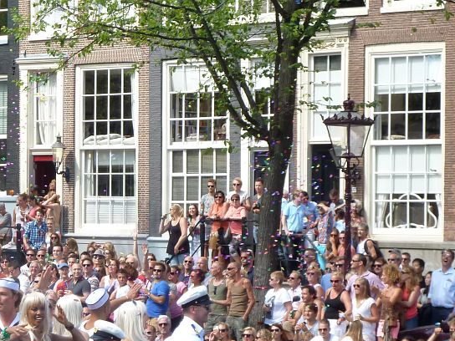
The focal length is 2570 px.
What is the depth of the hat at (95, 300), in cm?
2150.0
